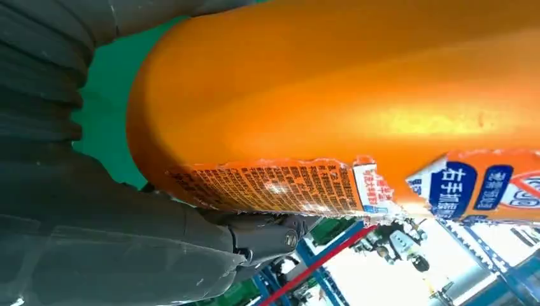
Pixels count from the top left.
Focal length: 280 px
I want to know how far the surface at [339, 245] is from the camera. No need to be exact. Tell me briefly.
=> The camera is separated from the surface at [339, 245] by 7 feet.
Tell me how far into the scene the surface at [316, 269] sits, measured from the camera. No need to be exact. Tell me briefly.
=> The surface at [316, 269] lies at roughly 7 feet from the camera.
